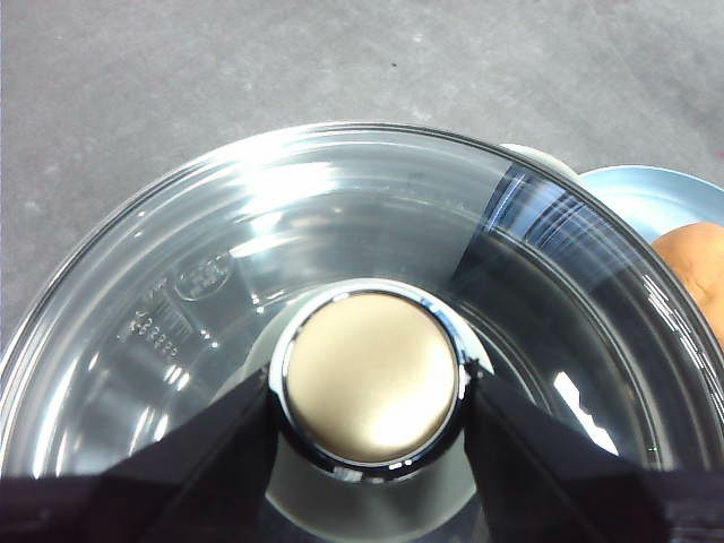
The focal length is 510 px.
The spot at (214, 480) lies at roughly 9.4 cm from the camera.
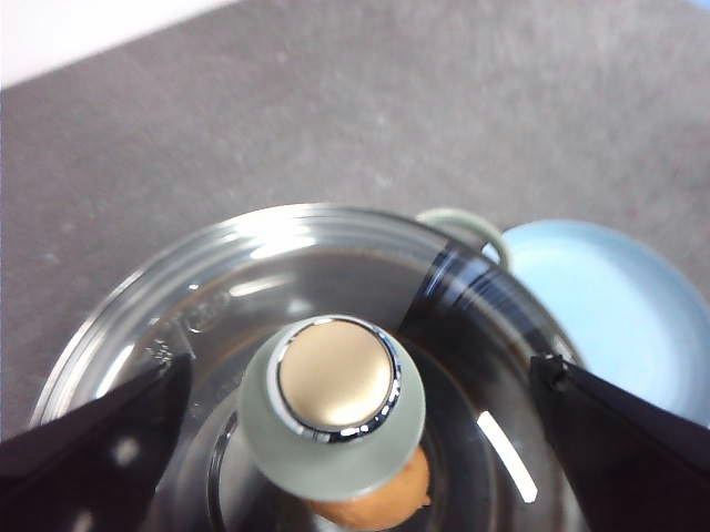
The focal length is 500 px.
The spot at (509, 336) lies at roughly 27.4 cm from the camera.
